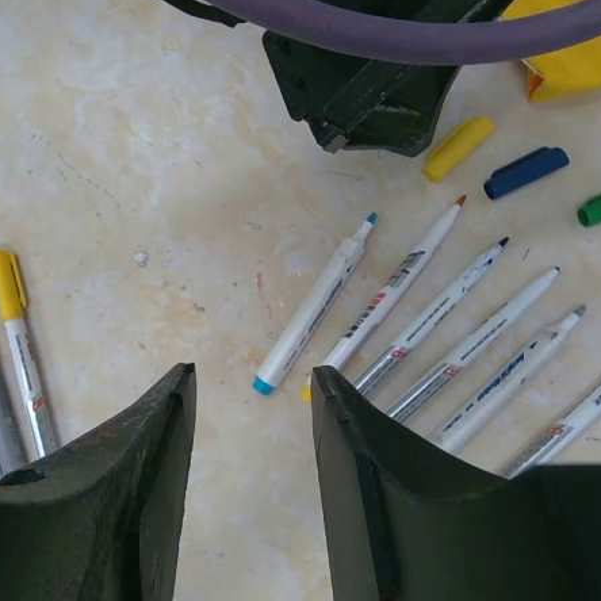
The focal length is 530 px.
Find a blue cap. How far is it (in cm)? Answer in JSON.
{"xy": [544, 161], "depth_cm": 27.0}
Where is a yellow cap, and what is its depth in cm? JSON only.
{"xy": [3, 267], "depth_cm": 29.0}
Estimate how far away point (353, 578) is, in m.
0.084
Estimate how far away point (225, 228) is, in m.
0.291
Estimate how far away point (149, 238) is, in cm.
29.4
